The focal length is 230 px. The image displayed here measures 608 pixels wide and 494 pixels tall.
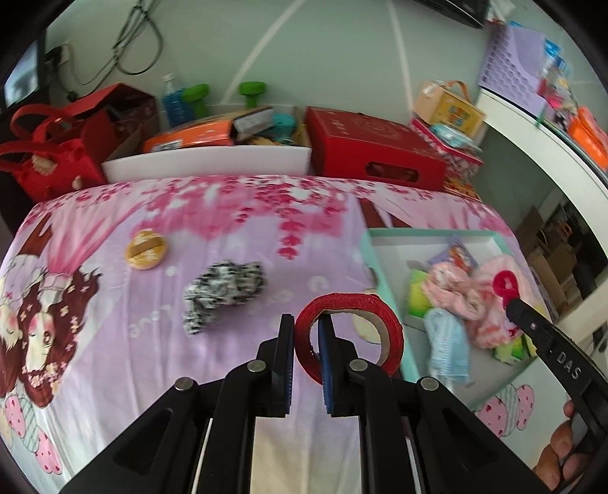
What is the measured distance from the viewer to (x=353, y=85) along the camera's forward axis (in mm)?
520

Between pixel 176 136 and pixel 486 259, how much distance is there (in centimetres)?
60.2

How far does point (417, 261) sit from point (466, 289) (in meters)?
0.09

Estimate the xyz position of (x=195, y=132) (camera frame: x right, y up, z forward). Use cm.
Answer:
(-19.0, 22.8, 33.6)

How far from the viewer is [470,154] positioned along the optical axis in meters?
0.51

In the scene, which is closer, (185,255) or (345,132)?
(185,255)

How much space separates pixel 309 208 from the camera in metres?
0.32

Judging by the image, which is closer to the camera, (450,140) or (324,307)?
(324,307)

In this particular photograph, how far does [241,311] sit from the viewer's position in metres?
0.22

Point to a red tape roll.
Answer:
[352, 334]

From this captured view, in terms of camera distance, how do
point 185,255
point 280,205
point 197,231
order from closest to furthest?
point 185,255
point 197,231
point 280,205

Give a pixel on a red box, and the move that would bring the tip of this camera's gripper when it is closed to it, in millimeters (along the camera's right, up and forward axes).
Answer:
[372,148], offset (146, 270, 302)

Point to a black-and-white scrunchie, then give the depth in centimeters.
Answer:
[222, 291], 17.7 centimeters

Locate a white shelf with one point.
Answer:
(540, 133)

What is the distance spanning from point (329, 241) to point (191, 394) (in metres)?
0.25

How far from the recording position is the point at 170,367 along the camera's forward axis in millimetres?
168

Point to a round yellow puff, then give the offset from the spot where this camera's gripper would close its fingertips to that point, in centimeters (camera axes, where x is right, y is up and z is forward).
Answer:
[146,249], offset (-17.5, 4.8, 9.0)

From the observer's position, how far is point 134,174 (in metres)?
0.33

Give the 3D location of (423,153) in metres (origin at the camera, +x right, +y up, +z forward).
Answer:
(0.291, 0.260, 0.465)

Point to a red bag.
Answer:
(49,160)

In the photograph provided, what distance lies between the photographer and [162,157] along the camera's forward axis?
0.33 m

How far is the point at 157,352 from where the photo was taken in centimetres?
17.3

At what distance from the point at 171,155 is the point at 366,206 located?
0.34 metres
